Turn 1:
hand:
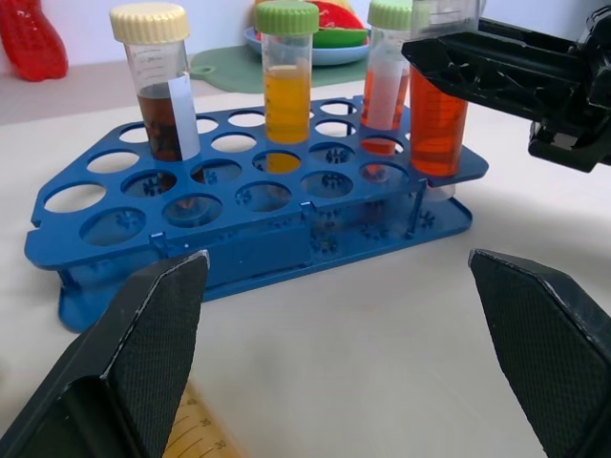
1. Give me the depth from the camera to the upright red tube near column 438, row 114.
approx. 7.7 in
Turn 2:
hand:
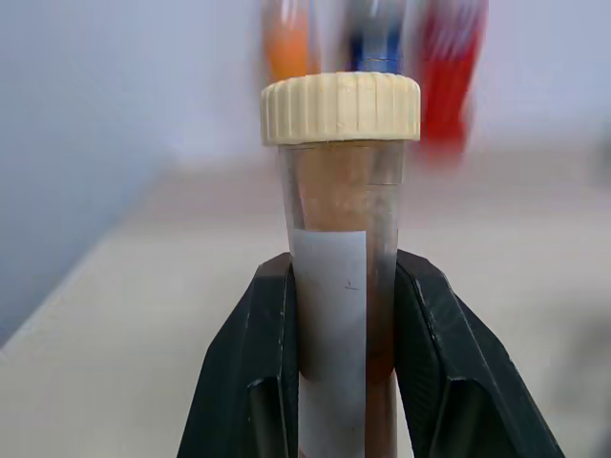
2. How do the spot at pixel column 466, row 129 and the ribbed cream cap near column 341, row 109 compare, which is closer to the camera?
the ribbed cream cap near column 341, row 109
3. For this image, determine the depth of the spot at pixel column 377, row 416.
approx. 3.3 in
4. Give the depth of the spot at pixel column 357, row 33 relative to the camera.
approx. 16.4 in
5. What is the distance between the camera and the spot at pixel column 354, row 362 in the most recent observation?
approx. 3.1 in
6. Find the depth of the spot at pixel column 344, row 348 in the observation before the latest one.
approx. 6.8 in
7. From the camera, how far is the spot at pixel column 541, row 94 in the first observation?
approx. 5.9 in
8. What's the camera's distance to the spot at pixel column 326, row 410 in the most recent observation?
approx. 3.3 in
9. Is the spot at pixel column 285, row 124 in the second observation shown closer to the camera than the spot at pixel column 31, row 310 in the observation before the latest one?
yes
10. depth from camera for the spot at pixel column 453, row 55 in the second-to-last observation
approx. 6.2 in
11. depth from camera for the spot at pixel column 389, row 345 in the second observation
approx. 3.2 in
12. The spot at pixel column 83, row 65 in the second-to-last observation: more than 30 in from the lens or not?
no
